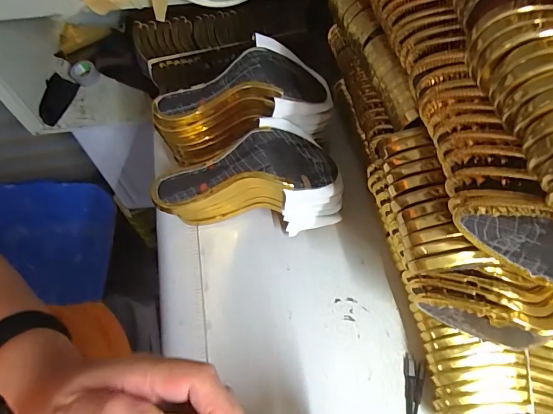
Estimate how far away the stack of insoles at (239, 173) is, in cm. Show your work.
Edges: (153, 186), (341, 208)
Real size ~ 24.5 cm
Size in the image = sqrt((341 - 153)**2 + (208 - 186)**2) = 189 px
Focal length ~ 390 px
Depth = focal length * real size / size in the image = 390 * 24.5 / 189 = 50.6 cm
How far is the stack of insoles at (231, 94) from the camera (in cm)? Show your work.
Edges: (174, 158), (312, 68)
Real size ~ 22.1 cm
Size in the image = sqrt((312 - 174)**2 + (158 - 68)**2) = 165 px
Depth = focal length * real size / size in the image = 390 * 22.1 / 165 = 52.2 cm
